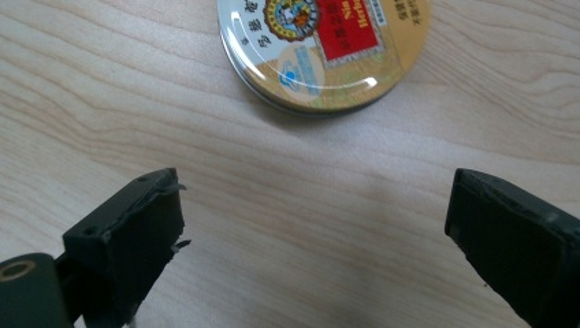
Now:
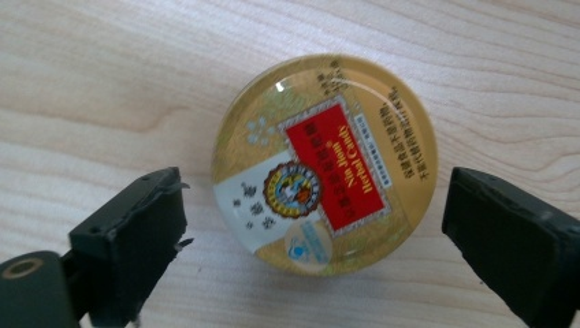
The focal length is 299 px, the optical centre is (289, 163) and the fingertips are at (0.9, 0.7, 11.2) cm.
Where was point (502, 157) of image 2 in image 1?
[492, 64]
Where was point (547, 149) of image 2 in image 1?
[533, 63]
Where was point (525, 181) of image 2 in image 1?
[514, 90]
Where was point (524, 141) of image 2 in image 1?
[511, 51]
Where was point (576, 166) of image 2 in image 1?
[562, 83]
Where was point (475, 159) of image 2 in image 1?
[465, 60]
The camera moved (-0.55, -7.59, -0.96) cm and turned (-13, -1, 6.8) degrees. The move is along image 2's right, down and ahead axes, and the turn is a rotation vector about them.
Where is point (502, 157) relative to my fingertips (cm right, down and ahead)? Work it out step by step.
In image 1: (492, 64)
Lens distortion: small
With the camera's turn undone = (492, 64) rotated by (13, 1, -6.8) degrees = (506, -49)
Shift in y = -49 − 157 = -206 px
Pixels from centre = -49 − 163 = -212 px
Depth = (focal length × move down − pixels from centre × move ahead) ÷ shift = (299 × (-7.59) − (-212) × (-0.96)) ÷ (-206) = (-2269.41 − 203.52) ÷ (-206) = -2472.93 ÷ (-206) = 12.0 cm
Right of the camera ≈ 8.7 cm
Down from the camera ≈ -0.2 cm
Offset = (right, down, depth) − fingertips = (8.7, -0.2, 12.0) − (0.9, 0.7, 11.2) = (7.8, -0.9, 0.8) cm
Between the fingers? no
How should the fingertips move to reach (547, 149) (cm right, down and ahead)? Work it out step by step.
In image 1: (533, 63)
Lens distortion: small
With the camera's turn undone = (533, 63) rotated by (13, 1, -6.8) degrees = (554, -57)
Shift in y = -57 − 149 = -206 px
Pixels from centre = -57 − 163 = -220 px
Depth = (focal length × move down − pixels from centre × move ahead) ÷ shift = (299 × (-7.59) − (-220) × (-0.96)) ÷ (-206) = (-2269.41 − 211.2) ÷ (-206) = -2480.61 ÷ (-206) = 12.0 cm
Right of the camera ≈ 10.5 cm
Down from the camera ≈ -0.6 cm
Offset = (right, down, depth) − fingertips = (10.5, -0.6, 12.0) − (0.9, 0.7, 11.2) = (9.6, -1.3, 0.8) cm
Between the fingers? no
